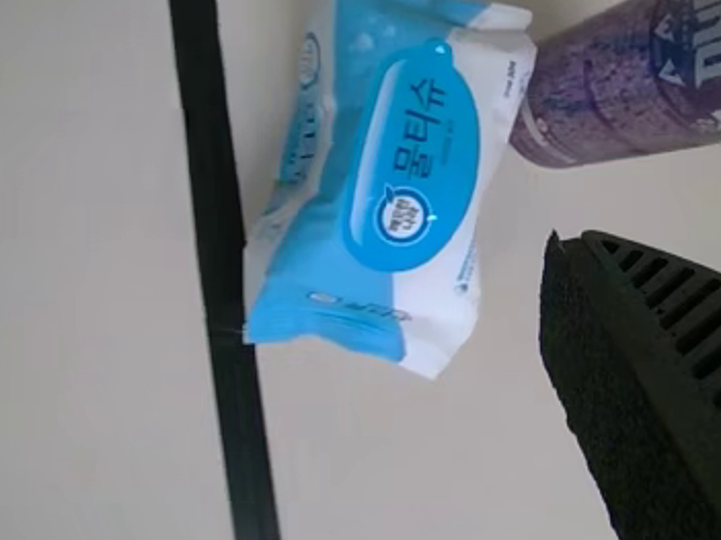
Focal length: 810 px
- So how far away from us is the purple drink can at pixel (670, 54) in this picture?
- I'd say 0.252 m.
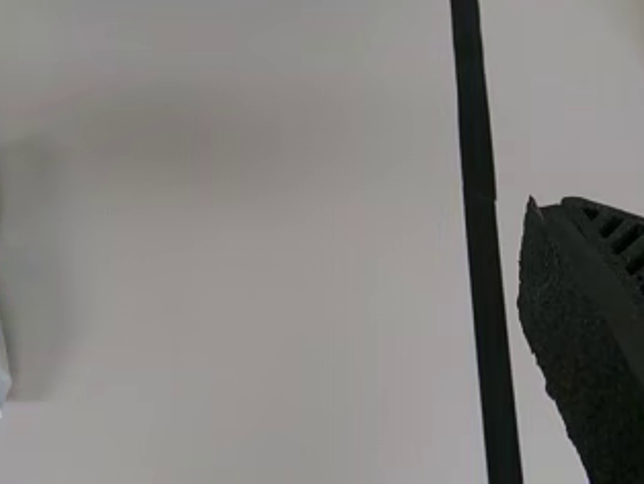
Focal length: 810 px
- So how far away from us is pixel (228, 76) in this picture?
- I'd say 0.496 m.
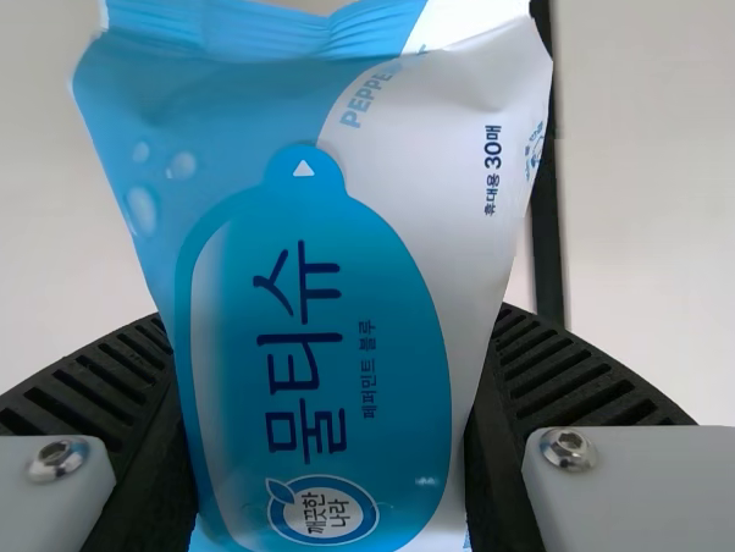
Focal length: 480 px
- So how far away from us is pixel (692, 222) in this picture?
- I'd say 0.243 m.
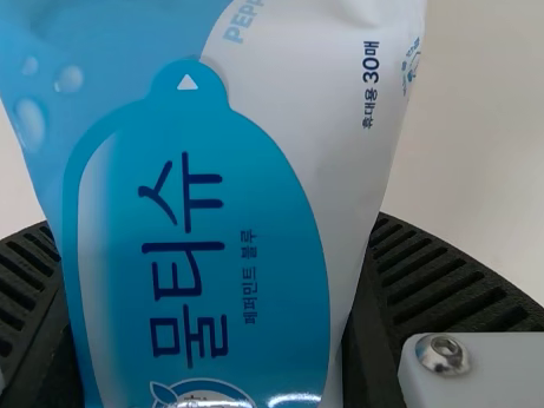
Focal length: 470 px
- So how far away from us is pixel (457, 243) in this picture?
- I'd say 0.208 m.
